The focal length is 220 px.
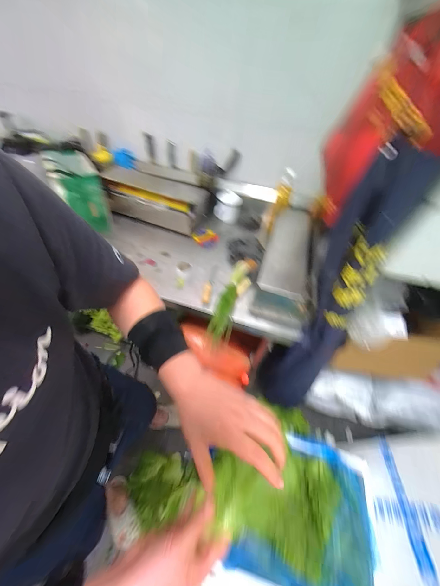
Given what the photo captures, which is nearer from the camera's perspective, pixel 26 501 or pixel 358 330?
pixel 26 501

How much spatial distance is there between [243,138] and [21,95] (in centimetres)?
116.9

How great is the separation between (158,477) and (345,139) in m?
1.464

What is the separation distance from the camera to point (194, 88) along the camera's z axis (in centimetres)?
77.6

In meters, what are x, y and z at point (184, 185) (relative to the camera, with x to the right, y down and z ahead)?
(-0.168, -0.512, 1.017)

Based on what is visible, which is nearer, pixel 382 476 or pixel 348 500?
pixel 348 500

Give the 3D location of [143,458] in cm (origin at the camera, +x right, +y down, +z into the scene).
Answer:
(-38.3, 82.3, 109.9)

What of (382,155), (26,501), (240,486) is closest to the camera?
(26,501)

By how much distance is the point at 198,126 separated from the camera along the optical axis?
0.870 meters

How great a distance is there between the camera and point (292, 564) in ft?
2.369

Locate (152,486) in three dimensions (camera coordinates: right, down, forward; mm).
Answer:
(-312, 891, 1019)

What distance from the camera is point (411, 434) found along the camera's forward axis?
0.873m

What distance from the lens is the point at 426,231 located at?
42.5 centimetres

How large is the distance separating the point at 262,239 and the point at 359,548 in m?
1.192

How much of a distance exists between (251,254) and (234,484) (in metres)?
0.709

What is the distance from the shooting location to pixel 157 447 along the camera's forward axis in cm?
113.7

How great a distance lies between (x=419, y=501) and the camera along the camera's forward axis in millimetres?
773

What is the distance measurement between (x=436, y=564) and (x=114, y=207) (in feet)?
5.748

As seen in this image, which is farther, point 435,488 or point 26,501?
point 435,488

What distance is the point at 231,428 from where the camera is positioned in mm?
272

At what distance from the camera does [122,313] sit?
0.354 metres

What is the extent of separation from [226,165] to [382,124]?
0.748 metres

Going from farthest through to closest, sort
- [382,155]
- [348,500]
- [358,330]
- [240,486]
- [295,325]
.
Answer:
[348,500] → [295,325] → [358,330] → [382,155] → [240,486]
